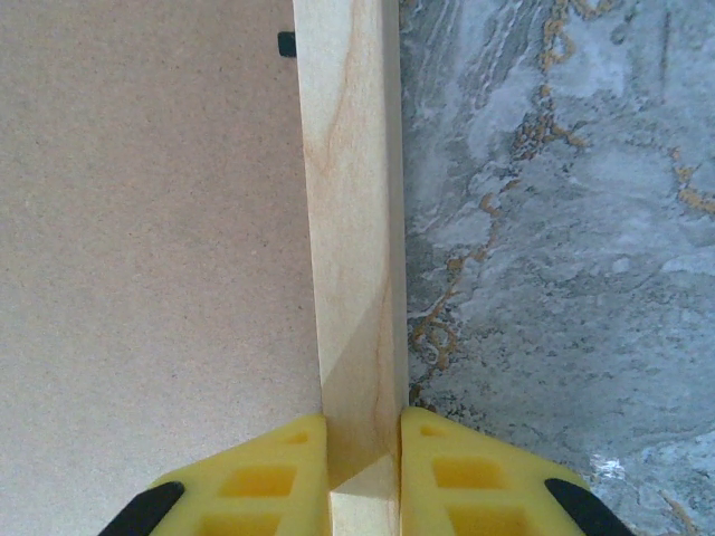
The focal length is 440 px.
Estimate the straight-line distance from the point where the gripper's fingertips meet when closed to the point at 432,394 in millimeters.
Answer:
17

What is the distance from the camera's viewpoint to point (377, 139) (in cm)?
7.8

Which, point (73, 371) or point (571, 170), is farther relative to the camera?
point (73, 371)

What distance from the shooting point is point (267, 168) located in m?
0.097

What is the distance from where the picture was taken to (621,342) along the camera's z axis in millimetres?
83

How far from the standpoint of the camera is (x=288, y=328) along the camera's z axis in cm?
10.4

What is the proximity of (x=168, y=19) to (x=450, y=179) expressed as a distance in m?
0.071

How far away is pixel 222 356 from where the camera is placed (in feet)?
0.362

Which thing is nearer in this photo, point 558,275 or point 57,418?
point 558,275

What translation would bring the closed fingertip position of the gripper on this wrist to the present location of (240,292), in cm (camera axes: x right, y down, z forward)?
(-2.9, -3.0, 1.2)

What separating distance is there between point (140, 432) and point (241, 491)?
0.069 m

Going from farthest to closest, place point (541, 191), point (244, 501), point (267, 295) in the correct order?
point (267, 295) > point (541, 191) > point (244, 501)

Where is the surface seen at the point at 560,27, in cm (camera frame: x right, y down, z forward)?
(3.5, -4.2, 7.5)

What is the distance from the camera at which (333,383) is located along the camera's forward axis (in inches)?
3.50

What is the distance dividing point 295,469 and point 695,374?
7.4 centimetres

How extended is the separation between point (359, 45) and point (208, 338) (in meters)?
0.077

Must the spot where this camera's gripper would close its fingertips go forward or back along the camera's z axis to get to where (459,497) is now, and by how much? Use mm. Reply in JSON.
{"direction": "back", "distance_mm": 34}

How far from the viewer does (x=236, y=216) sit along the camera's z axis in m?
0.101

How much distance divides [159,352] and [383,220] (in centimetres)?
7.4

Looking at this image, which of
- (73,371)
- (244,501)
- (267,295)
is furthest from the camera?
(73,371)

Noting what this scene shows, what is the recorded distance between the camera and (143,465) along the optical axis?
127mm

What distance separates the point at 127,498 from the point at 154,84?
4.72 inches

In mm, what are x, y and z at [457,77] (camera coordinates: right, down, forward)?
(18, -36, 81)

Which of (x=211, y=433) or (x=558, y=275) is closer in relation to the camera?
(x=558, y=275)

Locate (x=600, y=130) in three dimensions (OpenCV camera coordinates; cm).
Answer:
(4.2, -2.4, 7.6)

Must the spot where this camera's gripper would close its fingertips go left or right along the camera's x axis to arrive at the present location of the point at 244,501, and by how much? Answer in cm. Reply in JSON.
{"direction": "left", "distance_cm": 1.7}

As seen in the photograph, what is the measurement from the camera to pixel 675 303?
0.258 feet
